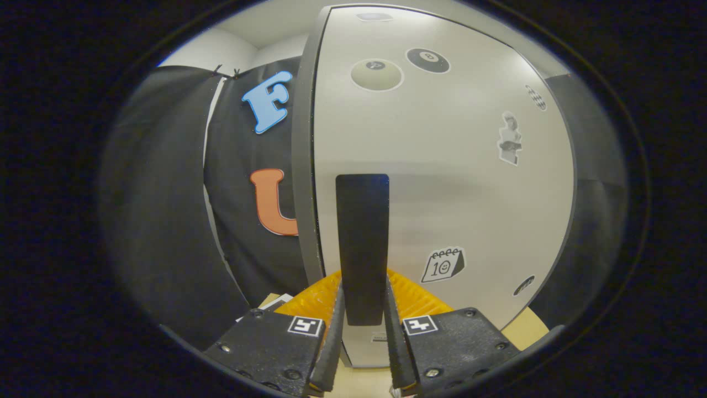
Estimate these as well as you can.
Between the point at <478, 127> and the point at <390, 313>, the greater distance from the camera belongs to the point at <478, 127>.
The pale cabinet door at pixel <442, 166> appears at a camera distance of 5.2in.
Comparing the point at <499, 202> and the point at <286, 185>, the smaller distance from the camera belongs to the point at <499, 202>.
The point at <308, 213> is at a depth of 5.6in.
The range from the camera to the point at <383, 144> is 5.1in.
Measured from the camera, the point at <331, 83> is 4.8in away.
